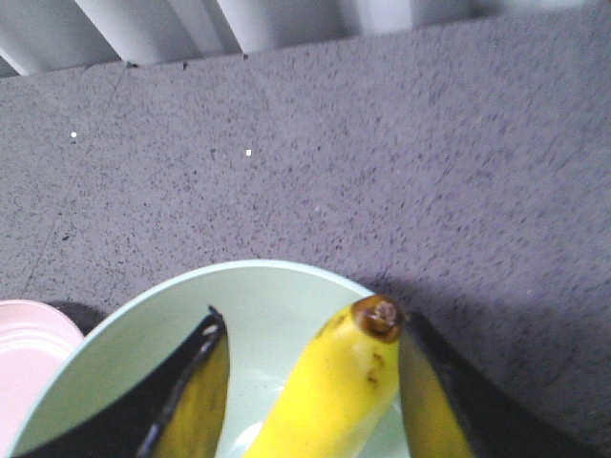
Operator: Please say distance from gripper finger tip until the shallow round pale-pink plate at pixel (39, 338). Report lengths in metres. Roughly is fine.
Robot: 0.27 metres
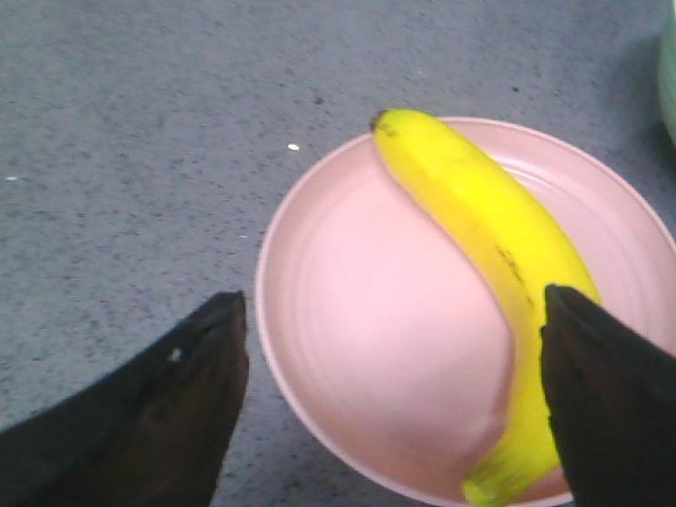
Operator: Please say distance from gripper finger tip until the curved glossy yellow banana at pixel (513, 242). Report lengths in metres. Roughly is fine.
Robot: 0.16 metres
